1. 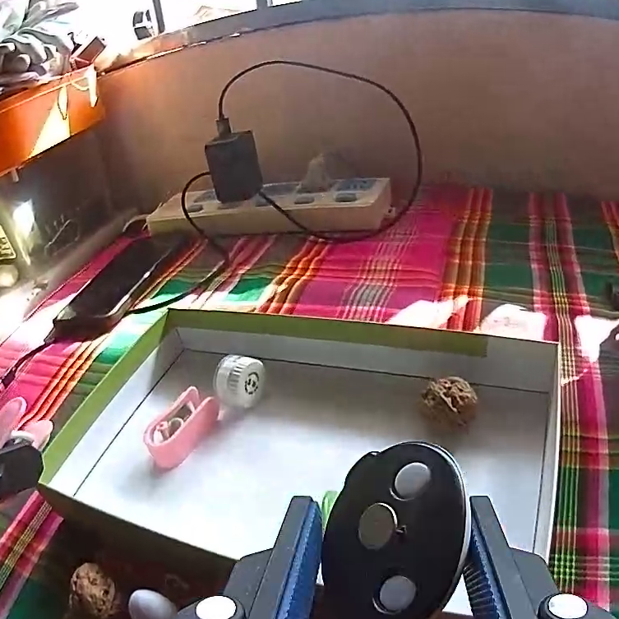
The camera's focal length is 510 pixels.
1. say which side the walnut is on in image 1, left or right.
Right.
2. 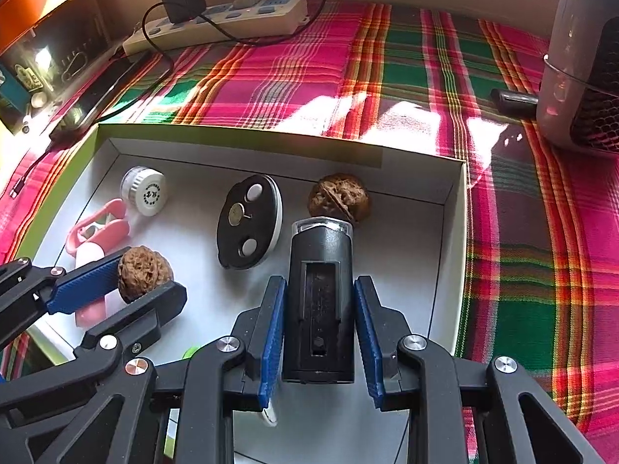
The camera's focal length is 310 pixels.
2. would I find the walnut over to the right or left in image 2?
Left.
